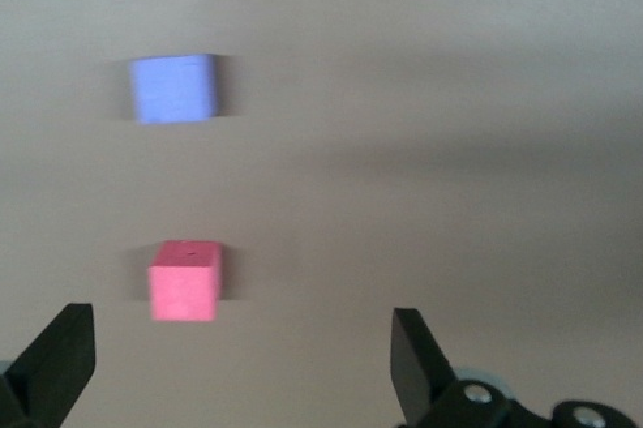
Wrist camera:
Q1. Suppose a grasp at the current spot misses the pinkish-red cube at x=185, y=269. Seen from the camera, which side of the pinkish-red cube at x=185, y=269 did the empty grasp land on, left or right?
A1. Right

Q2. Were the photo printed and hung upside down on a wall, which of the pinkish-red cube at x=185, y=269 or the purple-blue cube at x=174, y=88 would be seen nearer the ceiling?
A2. The pinkish-red cube

